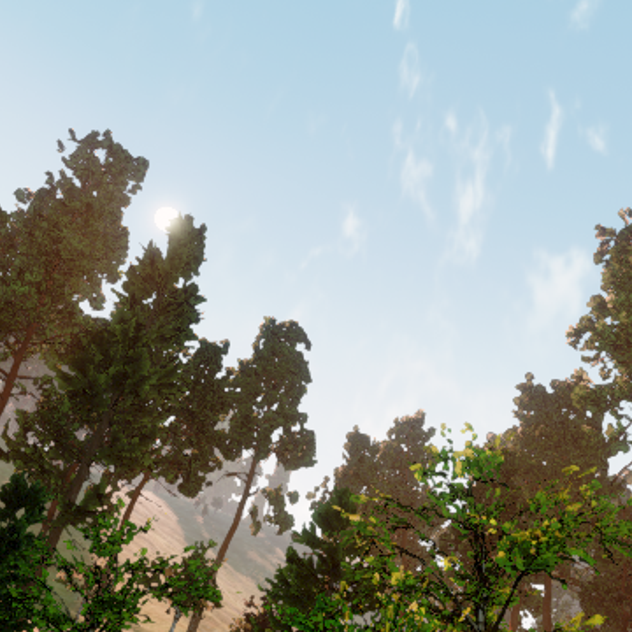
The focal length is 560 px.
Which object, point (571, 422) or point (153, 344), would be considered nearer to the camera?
point (153, 344)

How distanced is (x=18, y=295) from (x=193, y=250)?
14382 mm

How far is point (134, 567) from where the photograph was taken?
18.4m

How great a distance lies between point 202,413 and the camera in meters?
45.9

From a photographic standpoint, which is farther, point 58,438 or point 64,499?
point 58,438

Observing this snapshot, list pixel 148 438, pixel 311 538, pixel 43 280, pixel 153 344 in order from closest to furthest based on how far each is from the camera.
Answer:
pixel 311 538 < pixel 148 438 < pixel 43 280 < pixel 153 344

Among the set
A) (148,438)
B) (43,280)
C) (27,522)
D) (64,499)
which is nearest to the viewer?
(27,522)

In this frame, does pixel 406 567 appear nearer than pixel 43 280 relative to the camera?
No

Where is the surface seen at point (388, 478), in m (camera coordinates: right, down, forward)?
(7.89, 17.47, 58.20)

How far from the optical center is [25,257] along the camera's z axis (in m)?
40.9

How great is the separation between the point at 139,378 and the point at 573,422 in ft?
142

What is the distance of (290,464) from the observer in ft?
166

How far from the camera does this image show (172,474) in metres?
42.5

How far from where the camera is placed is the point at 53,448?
40964 millimetres

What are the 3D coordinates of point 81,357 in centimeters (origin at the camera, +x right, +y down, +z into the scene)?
(-1566, 300, 3956)

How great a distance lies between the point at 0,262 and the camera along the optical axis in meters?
41.5

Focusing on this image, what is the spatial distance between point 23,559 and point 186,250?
98.6 ft

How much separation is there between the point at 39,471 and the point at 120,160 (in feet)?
108

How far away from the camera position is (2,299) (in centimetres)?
3841

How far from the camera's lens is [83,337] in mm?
39816

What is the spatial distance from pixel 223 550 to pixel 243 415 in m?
11.1

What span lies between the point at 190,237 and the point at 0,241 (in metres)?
14.4

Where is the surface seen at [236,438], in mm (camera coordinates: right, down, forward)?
(-6278, 10021, 45455)
